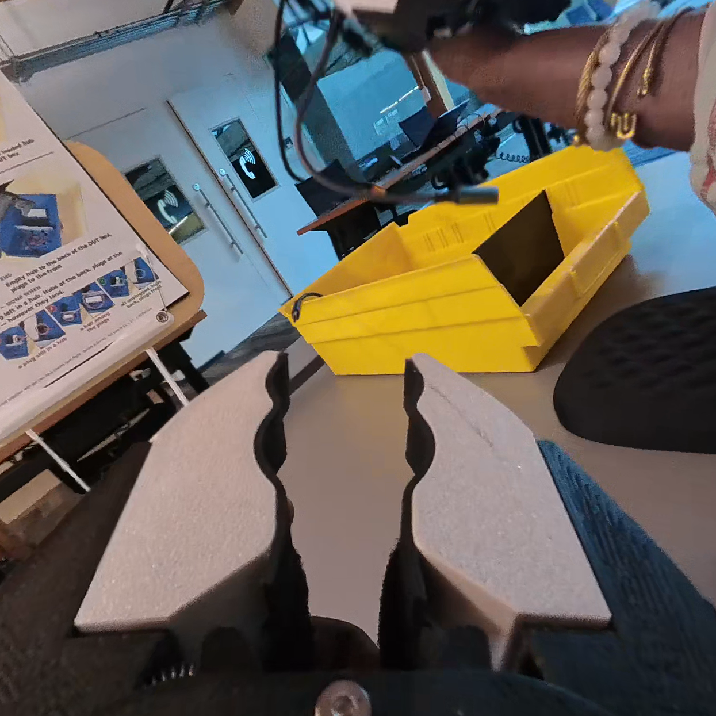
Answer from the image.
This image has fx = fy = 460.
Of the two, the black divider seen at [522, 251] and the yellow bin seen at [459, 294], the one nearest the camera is the yellow bin.
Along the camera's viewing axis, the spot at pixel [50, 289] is 47.0 centimeters out.
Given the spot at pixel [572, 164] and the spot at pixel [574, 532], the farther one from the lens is the spot at pixel [572, 164].
